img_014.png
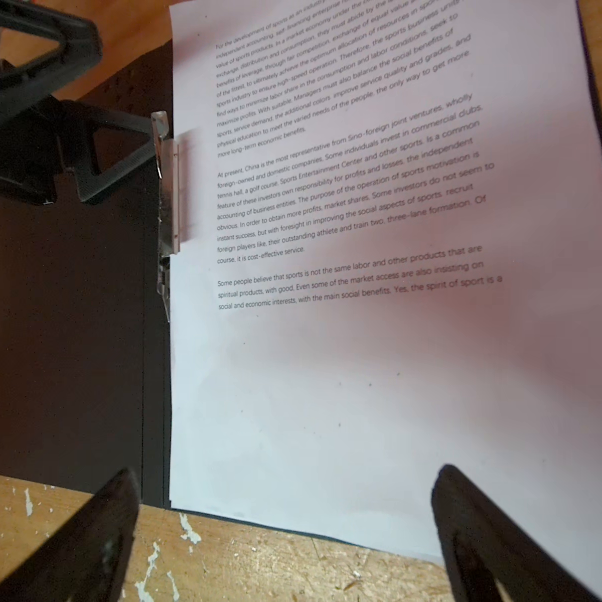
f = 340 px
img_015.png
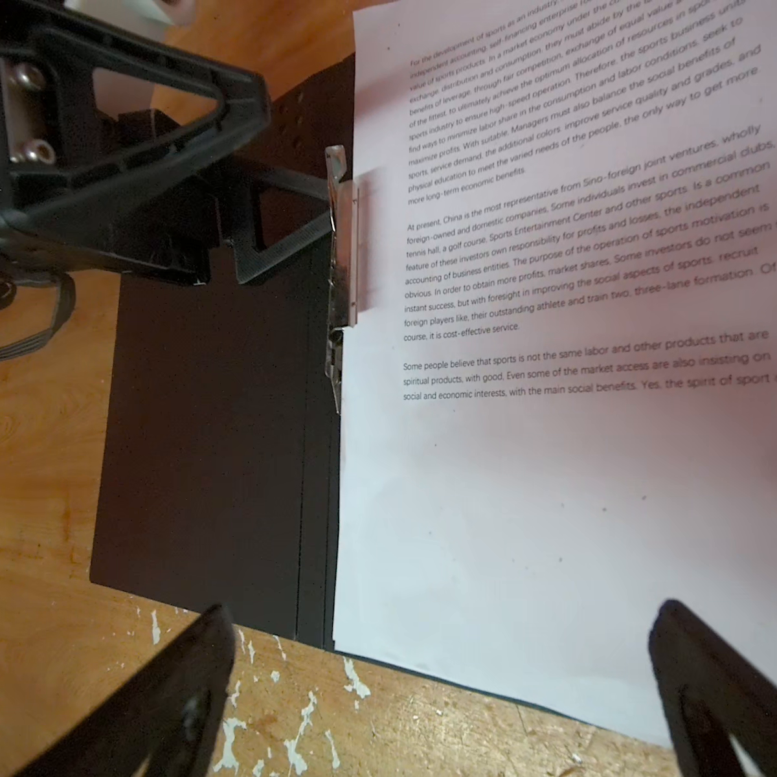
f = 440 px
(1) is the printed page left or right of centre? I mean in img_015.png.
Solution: Right
